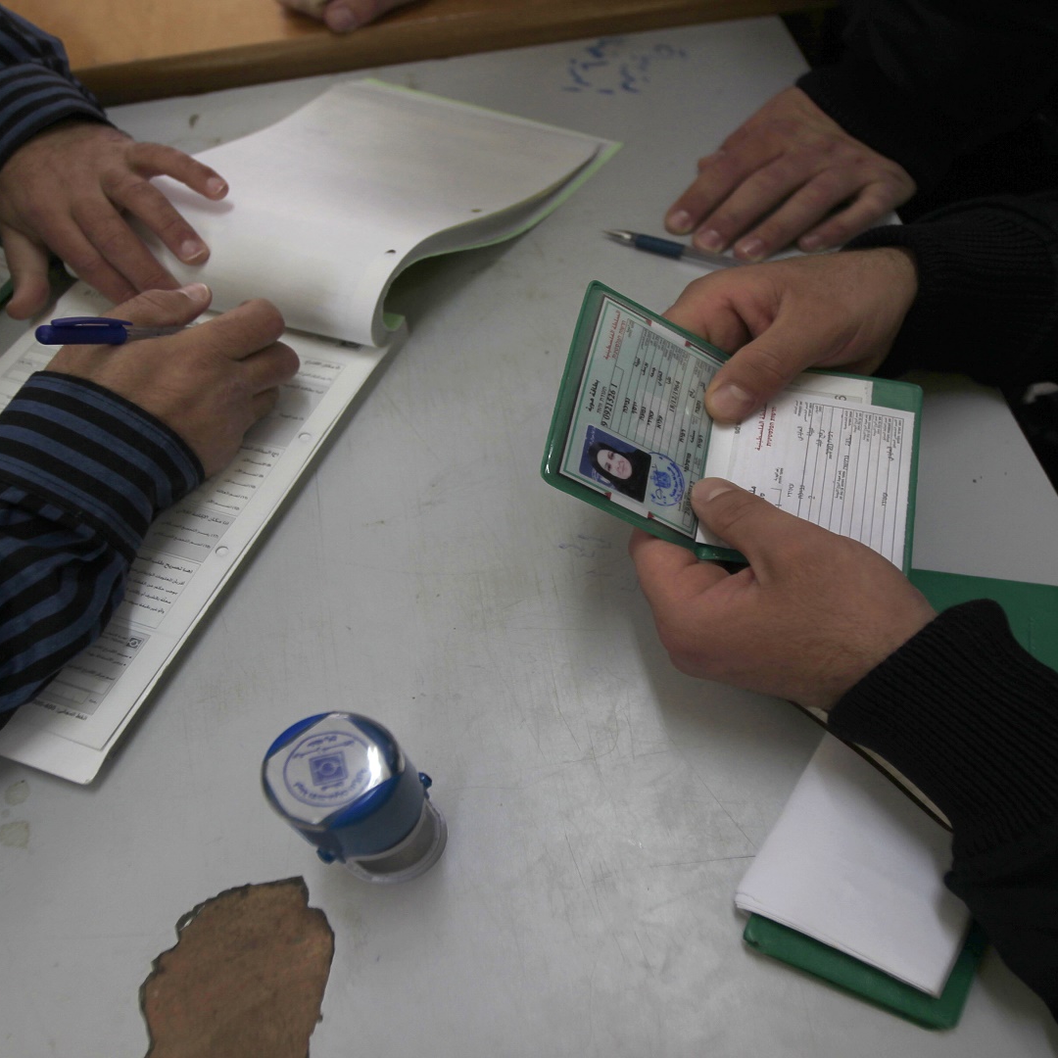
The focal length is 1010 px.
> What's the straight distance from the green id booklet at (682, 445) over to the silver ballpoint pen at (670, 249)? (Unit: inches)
7.3in
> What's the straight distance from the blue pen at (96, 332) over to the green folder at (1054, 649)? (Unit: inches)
17.9in
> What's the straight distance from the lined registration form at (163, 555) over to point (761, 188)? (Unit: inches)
15.1in
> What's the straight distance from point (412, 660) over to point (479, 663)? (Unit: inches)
1.2in
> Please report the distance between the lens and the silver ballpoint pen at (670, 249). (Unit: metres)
0.575m
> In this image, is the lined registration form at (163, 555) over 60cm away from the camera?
no
